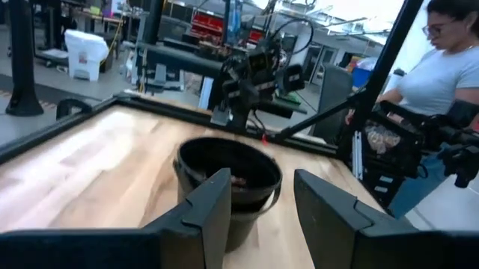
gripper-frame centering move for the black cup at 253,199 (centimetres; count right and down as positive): (0.3, 10.7)
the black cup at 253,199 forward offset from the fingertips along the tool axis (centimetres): 14.0
